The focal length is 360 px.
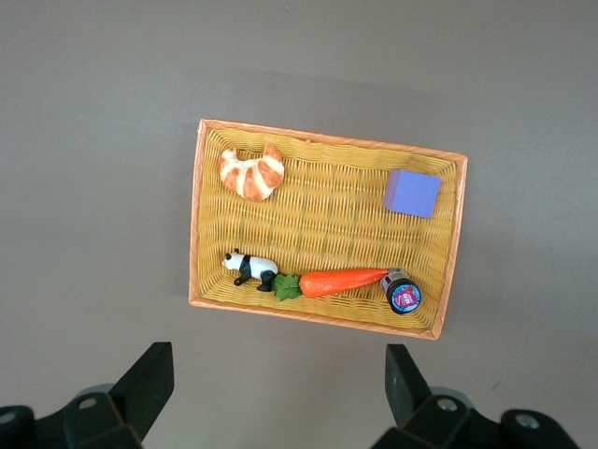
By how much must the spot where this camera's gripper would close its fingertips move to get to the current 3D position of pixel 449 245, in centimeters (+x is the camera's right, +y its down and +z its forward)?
(22.9, -3.7, 36.9)

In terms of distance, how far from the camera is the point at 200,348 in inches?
25.07

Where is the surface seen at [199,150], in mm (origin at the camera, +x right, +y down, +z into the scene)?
(-149, -114, 527)

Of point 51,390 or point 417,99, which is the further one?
point 51,390

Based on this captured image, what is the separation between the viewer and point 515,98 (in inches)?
22.23

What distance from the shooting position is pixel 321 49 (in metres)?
0.564

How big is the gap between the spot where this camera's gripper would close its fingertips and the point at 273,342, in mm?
488

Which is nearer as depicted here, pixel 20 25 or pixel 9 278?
pixel 20 25

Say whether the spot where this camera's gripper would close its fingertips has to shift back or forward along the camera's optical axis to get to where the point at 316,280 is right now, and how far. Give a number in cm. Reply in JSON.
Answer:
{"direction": "forward", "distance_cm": 41.2}

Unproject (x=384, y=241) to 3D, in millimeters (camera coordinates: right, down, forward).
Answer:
(135, 22, 593)

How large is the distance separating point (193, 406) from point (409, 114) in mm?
628

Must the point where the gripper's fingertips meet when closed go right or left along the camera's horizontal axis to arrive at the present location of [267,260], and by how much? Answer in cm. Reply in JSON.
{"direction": "left", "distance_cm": 4.5}

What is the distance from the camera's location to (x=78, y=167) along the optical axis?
60.0 cm

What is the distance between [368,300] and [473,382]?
242mm

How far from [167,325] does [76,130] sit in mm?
360

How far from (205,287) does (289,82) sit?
1.150 feet

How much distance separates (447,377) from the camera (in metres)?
0.630

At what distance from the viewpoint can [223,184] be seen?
55.8 centimetres

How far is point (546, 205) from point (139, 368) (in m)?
0.652

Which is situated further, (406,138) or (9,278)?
(9,278)

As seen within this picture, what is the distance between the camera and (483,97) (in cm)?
56.6

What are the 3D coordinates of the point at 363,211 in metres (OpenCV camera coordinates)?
(0.099, -0.027, 0.590)

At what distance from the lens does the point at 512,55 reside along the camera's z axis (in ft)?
1.825

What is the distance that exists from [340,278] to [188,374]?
1.076 ft

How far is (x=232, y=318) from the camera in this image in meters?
0.628
